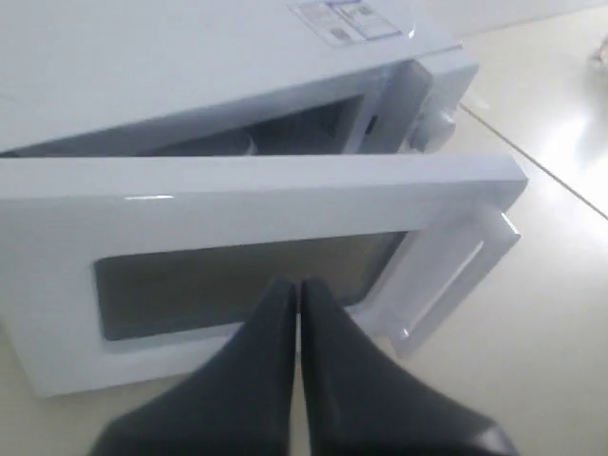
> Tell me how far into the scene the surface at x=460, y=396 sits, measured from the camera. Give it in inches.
About 19.5in.
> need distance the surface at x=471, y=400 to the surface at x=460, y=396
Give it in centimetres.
It's about 1.3cm.
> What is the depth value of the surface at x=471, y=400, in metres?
Close to 0.495m.
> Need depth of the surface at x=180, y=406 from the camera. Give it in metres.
Roughly 0.061m from the viewpoint.
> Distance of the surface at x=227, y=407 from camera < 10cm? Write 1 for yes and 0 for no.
1
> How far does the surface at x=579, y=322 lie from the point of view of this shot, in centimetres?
About 60.1cm from the camera.
